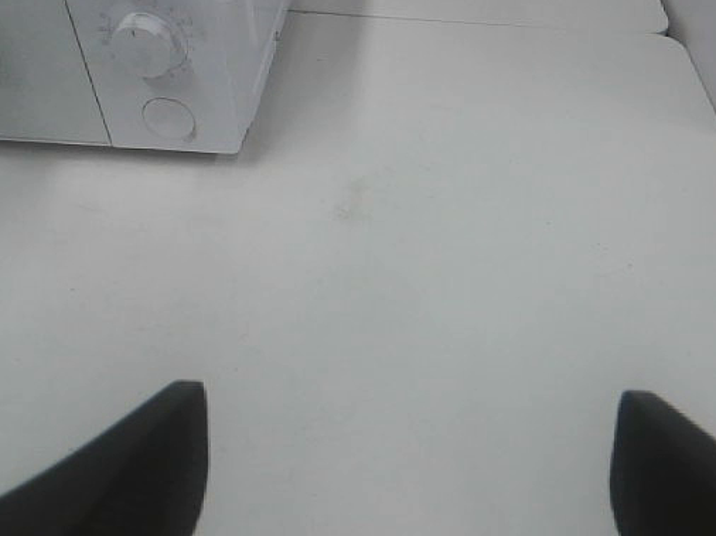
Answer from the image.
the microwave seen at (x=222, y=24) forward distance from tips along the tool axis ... 14.9 inches
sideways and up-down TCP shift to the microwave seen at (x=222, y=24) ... left 4.6 inches, then up 1.8 inches
